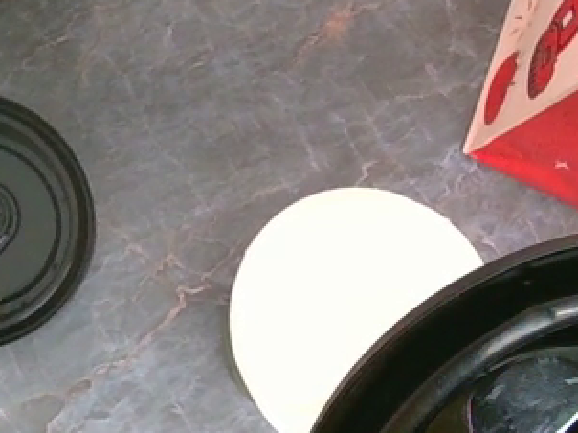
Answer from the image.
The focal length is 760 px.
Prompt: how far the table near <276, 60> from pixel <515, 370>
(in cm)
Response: Approximately 28 centimeters.

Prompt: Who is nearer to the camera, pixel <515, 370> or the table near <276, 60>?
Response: Should be pixel <515, 370>.

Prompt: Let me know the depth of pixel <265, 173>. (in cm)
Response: I'd estimate 35 centimeters.

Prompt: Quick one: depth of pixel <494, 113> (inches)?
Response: Its depth is about 14 inches.

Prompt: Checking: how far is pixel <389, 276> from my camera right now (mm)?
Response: The depth is 240 millimeters.

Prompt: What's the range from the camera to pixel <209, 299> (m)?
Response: Roughly 0.33 meters from the viewpoint.

